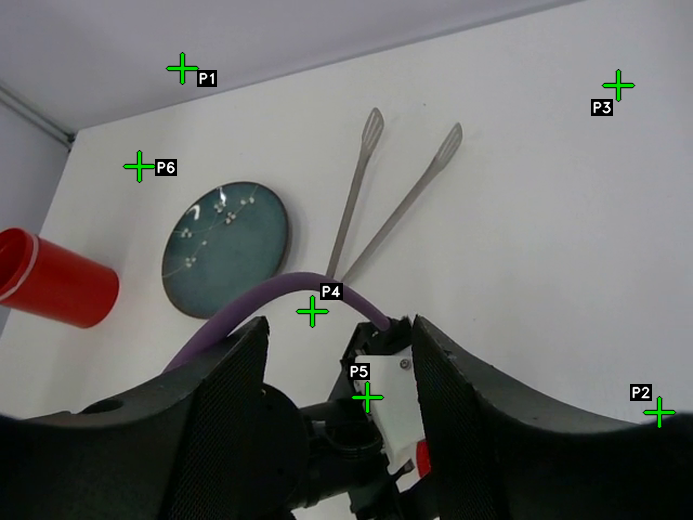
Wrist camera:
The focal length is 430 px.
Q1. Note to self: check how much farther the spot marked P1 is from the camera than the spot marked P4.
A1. ~20.9 cm

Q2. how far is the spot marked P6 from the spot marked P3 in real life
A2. ~76.1 cm

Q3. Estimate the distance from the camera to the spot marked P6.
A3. ~77.7 cm

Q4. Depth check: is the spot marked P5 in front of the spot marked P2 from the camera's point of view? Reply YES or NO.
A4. YES

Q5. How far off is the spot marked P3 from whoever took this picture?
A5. ~50.3 cm

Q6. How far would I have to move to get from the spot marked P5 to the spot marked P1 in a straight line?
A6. ~72.6 cm

